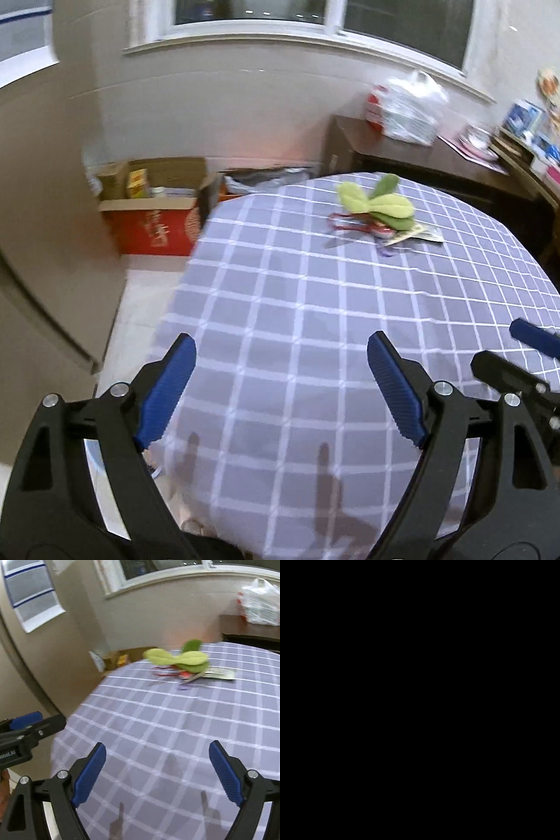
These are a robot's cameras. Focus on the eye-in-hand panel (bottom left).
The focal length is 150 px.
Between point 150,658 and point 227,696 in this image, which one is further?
point 150,658

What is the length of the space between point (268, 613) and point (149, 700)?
81.8 centimetres

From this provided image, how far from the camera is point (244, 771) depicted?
2.50 inches

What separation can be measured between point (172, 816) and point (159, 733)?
11.5 centimetres

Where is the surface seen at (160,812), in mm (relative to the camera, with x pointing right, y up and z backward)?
(19, -121, -127)

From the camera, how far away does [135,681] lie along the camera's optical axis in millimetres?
327

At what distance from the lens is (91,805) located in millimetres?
152

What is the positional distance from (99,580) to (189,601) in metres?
0.73

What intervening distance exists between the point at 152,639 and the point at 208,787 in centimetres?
117.3

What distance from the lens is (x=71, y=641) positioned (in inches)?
32.45

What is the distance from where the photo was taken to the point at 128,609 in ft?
3.36

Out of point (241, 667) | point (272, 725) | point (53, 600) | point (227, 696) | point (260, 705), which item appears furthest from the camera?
point (53, 600)

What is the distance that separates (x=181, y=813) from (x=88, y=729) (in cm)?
20.4

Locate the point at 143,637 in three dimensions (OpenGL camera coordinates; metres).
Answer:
(0.019, 0.518, -1.160)

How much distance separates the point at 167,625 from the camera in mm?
1003

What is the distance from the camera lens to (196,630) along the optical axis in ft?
3.08

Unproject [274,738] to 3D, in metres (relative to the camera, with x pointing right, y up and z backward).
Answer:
(0.175, -0.050, -0.132)

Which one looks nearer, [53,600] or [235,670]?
[235,670]

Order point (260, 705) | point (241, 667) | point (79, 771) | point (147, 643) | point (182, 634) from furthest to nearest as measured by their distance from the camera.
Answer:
point (147, 643) > point (182, 634) > point (241, 667) > point (260, 705) > point (79, 771)

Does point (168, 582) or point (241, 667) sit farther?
point (168, 582)

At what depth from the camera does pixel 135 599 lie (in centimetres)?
94.2

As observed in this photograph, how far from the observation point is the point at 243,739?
0.499 ft

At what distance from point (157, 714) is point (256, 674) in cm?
20.9
